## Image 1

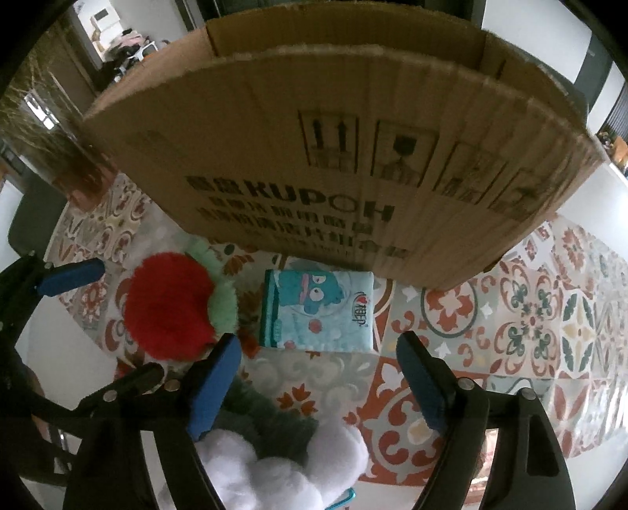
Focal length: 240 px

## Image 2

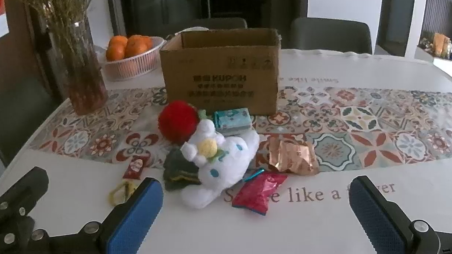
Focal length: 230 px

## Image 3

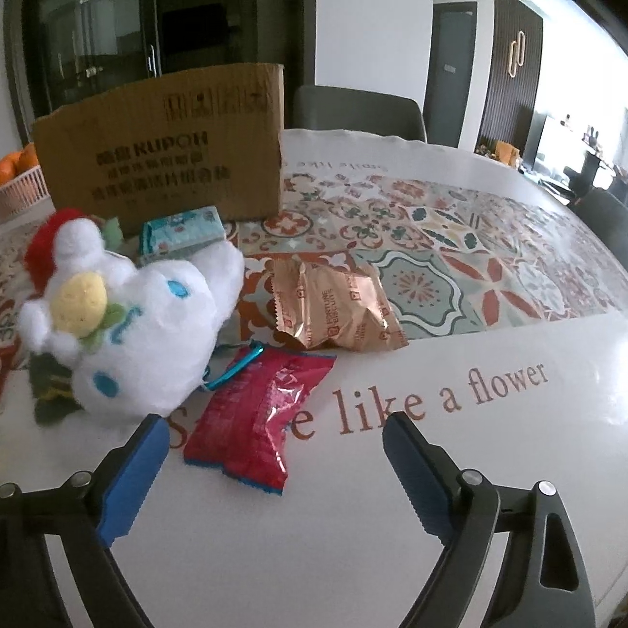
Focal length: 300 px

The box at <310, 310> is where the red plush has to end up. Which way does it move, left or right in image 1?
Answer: Right
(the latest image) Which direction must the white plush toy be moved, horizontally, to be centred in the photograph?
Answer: Right
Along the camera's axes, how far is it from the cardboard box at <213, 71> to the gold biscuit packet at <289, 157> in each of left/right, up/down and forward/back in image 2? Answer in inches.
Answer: 5.1 inches to the right, then 5.8 inches down, then 3.0 inches back
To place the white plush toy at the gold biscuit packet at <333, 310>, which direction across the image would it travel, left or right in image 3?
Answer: Right
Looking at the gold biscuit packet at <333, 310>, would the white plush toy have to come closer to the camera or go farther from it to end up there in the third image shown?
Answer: Farther
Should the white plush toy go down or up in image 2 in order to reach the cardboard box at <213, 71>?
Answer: Up
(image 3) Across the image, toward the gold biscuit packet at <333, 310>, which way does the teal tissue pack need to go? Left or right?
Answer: Right
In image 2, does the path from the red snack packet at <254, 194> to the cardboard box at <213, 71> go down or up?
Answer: Up
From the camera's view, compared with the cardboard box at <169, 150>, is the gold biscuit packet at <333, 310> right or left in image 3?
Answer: Right
